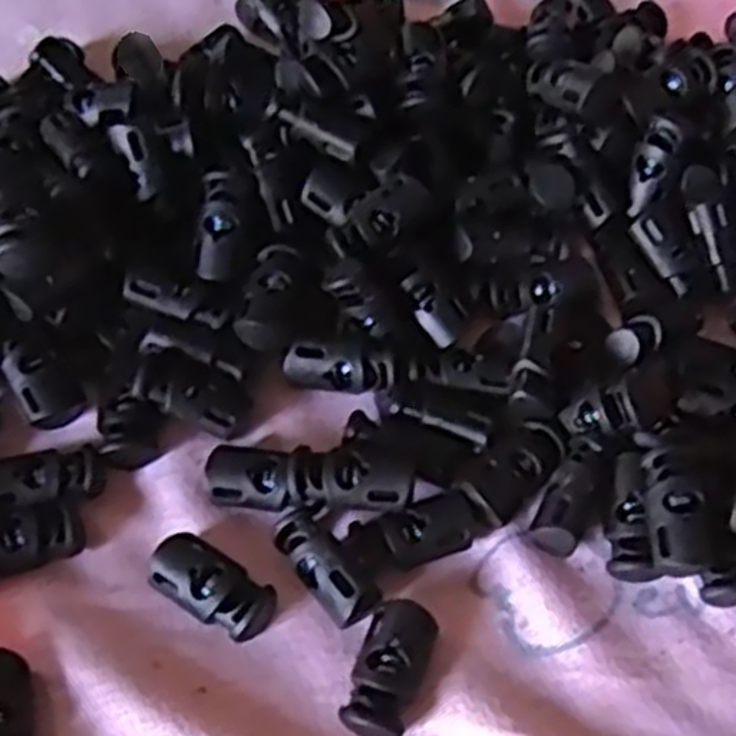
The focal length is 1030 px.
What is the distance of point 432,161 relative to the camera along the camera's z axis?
27.6 cm

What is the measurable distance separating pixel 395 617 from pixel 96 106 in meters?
0.158

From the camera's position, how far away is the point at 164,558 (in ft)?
0.746

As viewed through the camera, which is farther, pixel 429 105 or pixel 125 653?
pixel 429 105

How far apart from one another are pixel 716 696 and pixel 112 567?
13.3 cm

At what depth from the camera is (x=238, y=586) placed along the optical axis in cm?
22.3

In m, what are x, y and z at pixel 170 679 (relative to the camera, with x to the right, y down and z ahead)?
(-0.041, 0.064, 0.213)

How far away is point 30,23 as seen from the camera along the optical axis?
0.338 metres

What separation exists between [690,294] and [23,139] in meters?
0.178

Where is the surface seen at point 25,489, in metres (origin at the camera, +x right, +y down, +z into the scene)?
(-0.077, 0.027, 0.235)

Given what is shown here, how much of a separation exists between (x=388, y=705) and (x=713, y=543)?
0.077 m

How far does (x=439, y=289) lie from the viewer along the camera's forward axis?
0.257 metres

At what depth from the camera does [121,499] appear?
0.796 ft

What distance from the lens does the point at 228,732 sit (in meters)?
0.203

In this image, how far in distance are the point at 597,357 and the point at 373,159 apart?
0.253ft

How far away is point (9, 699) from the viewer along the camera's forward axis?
0.206 meters

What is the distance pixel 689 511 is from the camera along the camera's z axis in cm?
21.9

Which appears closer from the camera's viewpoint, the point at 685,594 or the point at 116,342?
the point at 685,594

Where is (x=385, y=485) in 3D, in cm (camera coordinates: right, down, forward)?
(0.4, 2.6, 22.5)

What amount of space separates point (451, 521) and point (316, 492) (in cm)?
3.1

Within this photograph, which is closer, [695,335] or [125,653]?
[125,653]
